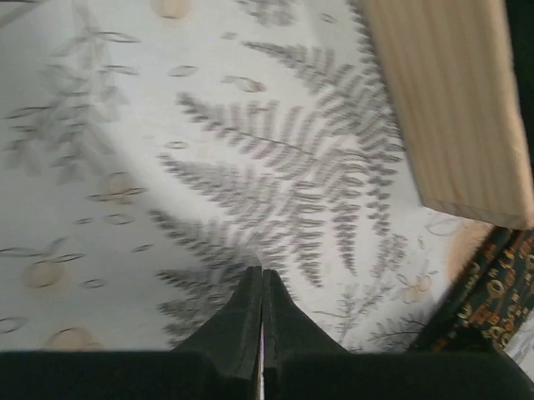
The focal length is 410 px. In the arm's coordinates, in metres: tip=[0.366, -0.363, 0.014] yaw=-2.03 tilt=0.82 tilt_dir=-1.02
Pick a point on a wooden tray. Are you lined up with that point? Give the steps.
Wooden tray: pixel (439, 30)
Going straight down, the gripper lands at: (257, 271)
Gap right in the picture ≈ 0.048 m
Gap up in the picture ≈ 0.084 m
Picture right, in the arm's axes = (cos(yaw), sin(yaw)) = (cos(-2.03), sin(-2.03)) = (-0.443, -0.896)
Picture up, in the arm's axes = (-sin(yaw), cos(yaw)) = (0.896, -0.443)
Move = gap right · picture right + gap up · picture up = 0.048 · (-0.443, -0.896) + 0.084 · (0.896, -0.443) = (0.054, -0.080) m
New position = tip + move = (0.366, -0.363) + (0.054, -0.080) = (0.420, -0.443) m
Distance to move = √(0.054² + (-0.080)²) = 0.097 m
Lined up (within 0.02 m)? 0.097 ≥ 0.02, so no
